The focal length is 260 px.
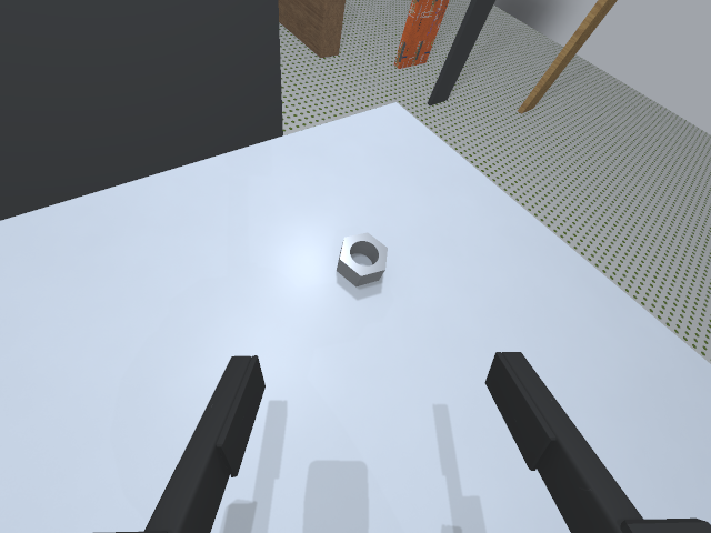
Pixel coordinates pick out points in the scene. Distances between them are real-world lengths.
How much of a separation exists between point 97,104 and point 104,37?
0.10 meters

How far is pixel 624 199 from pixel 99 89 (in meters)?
2.59

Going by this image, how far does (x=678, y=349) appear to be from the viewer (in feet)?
0.87

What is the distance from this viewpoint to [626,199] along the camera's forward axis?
177.2 centimetres

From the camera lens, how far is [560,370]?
227mm

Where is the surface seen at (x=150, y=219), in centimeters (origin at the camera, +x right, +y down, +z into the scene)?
(-16.9, -3.9, 21.9)

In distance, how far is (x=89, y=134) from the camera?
45.2 cm

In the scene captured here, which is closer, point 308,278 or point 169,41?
point 308,278

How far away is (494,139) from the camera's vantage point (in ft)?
5.94

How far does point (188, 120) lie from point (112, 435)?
1.921 ft

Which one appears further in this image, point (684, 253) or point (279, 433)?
point (684, 253)

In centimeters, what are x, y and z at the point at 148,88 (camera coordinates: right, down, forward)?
(-35.8, -30.8, 45.7)

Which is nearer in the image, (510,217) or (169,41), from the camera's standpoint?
(510,217)

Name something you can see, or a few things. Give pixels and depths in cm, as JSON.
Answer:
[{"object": "nut", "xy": [369, 251], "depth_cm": 23.6}]

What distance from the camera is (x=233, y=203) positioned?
24.3 centimetres

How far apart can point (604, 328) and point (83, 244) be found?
0.46 metres

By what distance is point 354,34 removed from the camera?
217.4cm

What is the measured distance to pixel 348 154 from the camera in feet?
1.01
